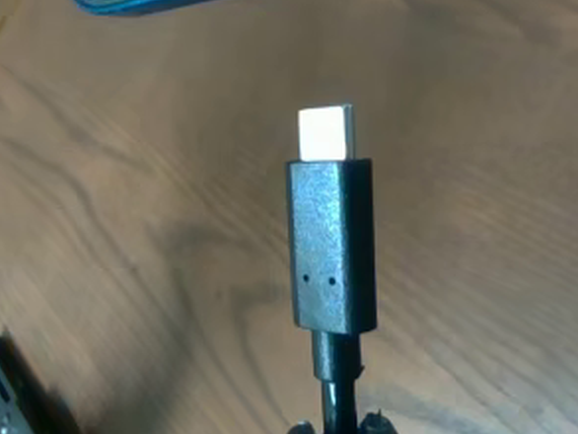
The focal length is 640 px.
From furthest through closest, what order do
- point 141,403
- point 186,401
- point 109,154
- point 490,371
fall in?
point 109,154 > point 141,403 > point 186,401 > point 490,371

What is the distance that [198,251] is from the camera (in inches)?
18.17

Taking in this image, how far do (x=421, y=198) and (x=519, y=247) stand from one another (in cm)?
6.4

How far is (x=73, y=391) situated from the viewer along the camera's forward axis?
0.507 meters

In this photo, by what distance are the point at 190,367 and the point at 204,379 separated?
0.057ft

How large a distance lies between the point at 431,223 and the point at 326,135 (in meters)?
0.260

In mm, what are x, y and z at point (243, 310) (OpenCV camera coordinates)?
(-29, 61, 414)

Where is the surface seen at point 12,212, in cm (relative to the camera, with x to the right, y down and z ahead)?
(-27.8, -0.4, 66.3)

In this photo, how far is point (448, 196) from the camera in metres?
0.341

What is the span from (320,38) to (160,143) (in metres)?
0.166

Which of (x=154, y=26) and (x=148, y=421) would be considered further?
(x=154, y=26)

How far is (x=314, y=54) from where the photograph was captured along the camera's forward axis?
1.438 feet

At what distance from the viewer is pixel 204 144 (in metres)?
0.492

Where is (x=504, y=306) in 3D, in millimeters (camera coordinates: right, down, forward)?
(104, 43, 303)

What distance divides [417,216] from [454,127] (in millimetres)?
53

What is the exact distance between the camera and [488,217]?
12.72 inches

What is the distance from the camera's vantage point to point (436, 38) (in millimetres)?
378

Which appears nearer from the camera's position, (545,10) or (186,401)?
(545,10)

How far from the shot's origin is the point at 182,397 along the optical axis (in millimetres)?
427

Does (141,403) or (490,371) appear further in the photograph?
(141,403)

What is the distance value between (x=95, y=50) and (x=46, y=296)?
0.248 meters

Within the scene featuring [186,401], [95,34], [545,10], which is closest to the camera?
[545,10]

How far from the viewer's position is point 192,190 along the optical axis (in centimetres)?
48.7
